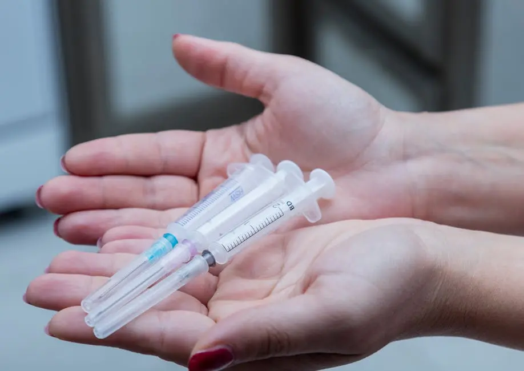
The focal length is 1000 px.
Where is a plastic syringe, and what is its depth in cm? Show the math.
Pixel: (227, 247)
Edge pixels: (95, 333), (331, 179)
Span in pixels = √((331 - 95)² + (333 - 179)²) = 282 px
Physical span ≈ 12.2 cm
Distance from the camera = focal length × physical span / span in pixels = 1000 × 12.2 / 282 = 43.3 cm
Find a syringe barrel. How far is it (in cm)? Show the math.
Pixel: (275, 216)
Edge pixels: (213, 255), (332, 180)
Span in pixels = √((332 - 213)² + (255 - 180)²) = 141 px
Physical span ≈ 6.3 cm
Distance from the camera = focal length × physical span / span in pixels = 1000 × 6.3 / 141 = 44.7 cm
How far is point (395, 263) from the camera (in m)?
0.391
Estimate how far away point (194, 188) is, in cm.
49.5
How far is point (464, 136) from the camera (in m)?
0.508
